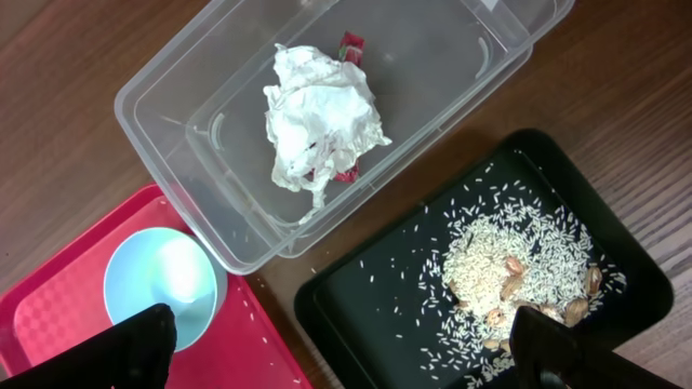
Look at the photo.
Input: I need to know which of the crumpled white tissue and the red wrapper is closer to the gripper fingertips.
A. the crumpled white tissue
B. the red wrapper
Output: A.
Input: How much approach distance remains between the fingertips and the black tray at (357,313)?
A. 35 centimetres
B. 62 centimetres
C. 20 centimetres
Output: C.
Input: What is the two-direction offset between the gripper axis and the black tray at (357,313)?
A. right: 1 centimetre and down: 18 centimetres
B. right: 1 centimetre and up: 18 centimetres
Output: A.
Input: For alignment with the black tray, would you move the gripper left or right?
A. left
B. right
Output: B.
